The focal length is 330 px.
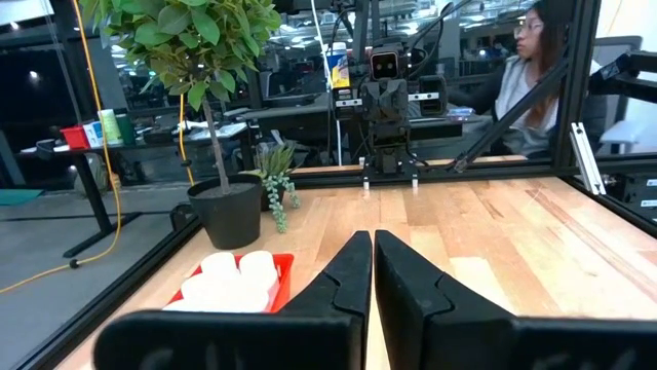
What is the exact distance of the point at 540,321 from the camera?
34mm

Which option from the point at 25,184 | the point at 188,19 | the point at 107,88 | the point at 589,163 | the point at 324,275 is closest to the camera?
the point at 324,275

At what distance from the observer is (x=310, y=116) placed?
3.655 feet

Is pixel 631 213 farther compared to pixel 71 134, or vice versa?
pixel 71 134

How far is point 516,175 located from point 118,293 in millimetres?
753

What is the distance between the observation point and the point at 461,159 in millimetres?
722

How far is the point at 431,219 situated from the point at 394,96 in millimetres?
218

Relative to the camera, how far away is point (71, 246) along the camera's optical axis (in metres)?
2.508

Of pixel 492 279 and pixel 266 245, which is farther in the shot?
pixel 266 245

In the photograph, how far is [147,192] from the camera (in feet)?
11.725

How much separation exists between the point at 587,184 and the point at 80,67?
162.67 inches

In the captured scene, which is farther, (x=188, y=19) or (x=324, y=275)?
(x=188, y=19)

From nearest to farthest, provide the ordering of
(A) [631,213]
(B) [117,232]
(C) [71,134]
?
(A) [631,213] → (C) [71,134] → (B) [117,232]

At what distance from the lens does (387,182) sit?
0.744 m

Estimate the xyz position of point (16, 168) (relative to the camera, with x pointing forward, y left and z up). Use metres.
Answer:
(3.585, 3.427, 0.222)

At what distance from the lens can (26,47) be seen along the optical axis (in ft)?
10.616

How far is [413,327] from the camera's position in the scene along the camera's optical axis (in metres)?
0.065

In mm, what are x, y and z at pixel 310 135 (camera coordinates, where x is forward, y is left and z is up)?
(1179, 74, 189)

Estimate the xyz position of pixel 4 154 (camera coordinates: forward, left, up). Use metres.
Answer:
(3.542, 3.515, 0.363)

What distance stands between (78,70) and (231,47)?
382.0 cm

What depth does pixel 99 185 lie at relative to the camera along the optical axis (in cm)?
309.2

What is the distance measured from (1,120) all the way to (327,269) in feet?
16.016

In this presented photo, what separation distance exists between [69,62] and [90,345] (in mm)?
3986
